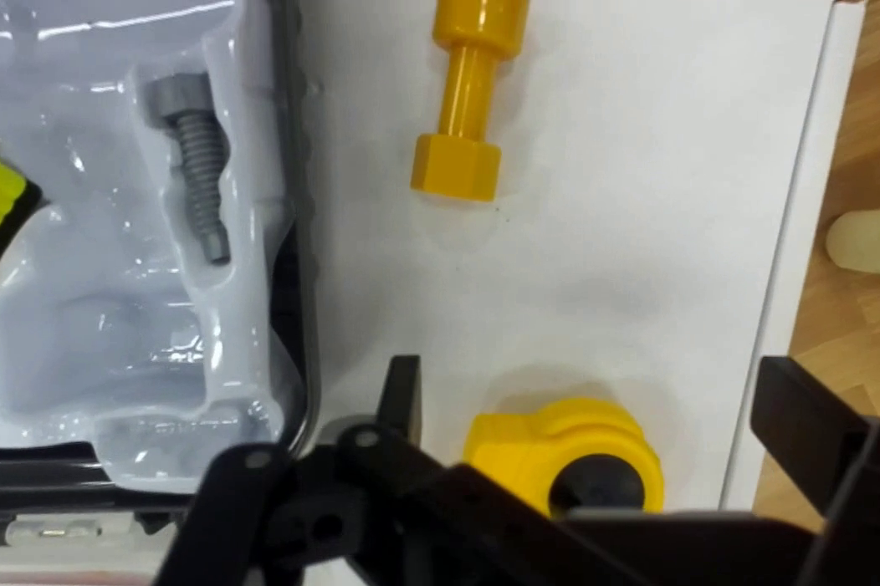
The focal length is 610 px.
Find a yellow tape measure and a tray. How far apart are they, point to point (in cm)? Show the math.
Yellow tape measure: at (537, 454), depth ≈ 18.8 cm
Tray: at (120, 242), depth ≈ 20.9 cm
Gap in the image plane ≈ 15.5 cm
Depth gap = 20.9 - 18.8 = 2.1 cm
Total distance = sqrt(gap in the image plane^2 + depth gap^2) = sqrt(15.5^2 + 2.1^2) = 15.6 cm
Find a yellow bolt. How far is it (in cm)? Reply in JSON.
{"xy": [468, 99], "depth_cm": 19.1}
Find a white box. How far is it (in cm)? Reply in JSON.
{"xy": [626, 242], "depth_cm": 21.3}
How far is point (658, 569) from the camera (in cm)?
8.5
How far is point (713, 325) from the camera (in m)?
0.213
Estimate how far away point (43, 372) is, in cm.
19.6
